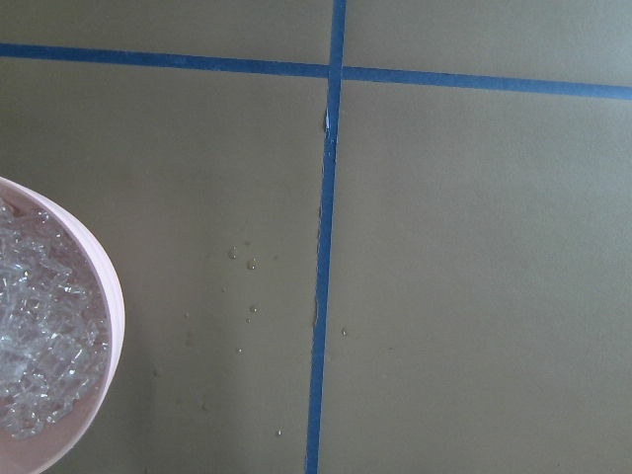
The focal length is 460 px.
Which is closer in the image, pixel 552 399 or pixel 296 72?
pixel 296 72

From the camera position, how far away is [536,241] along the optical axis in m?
0.378

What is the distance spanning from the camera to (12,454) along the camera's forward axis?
0.301 meters

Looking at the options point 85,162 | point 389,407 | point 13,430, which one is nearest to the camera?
point 13,430

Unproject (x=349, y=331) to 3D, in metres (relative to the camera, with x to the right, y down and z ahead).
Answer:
(0.026, 0.079, 0.376)

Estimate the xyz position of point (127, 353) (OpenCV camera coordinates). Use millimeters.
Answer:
(-153, 95, 369)

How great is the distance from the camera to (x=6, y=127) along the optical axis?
0.350 m

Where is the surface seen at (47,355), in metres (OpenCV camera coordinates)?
(-0.186, 0.083, 0.315)

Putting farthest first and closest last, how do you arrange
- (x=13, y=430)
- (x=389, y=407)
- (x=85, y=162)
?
(x=389, y=407), (x=85, y=162), (x=13, y=430)

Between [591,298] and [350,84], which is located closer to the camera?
[350,84]

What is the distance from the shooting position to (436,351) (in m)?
0.381

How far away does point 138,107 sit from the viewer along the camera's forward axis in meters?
0.354

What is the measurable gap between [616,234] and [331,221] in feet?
0.787

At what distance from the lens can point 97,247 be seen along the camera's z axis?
0.967ft

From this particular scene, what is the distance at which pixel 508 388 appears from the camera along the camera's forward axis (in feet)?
1.270

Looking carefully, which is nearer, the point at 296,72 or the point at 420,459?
the point at 296,72

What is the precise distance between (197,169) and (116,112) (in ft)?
0.247

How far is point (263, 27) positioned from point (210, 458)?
351 mm

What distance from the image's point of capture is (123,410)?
37.2cm

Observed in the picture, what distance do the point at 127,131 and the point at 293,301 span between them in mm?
187

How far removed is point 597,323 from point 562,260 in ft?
0.210

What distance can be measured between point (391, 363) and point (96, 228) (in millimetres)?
262

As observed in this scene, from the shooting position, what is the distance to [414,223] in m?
0.372
